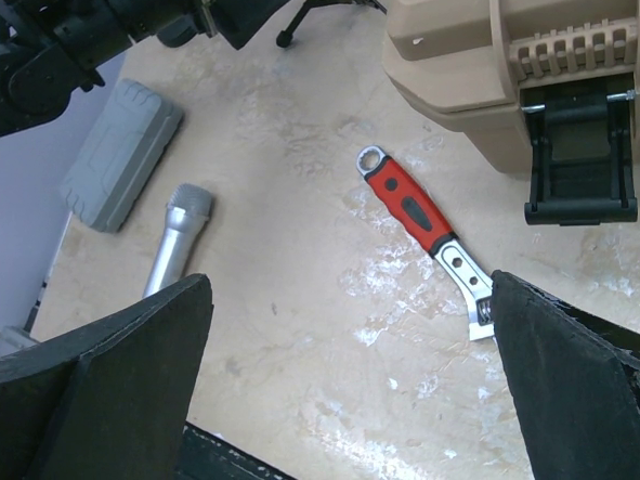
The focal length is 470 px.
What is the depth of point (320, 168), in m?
0.503
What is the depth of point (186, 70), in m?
0.669
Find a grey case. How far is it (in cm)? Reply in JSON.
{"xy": [120, 154], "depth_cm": 61.4}
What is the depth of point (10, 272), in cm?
71.8
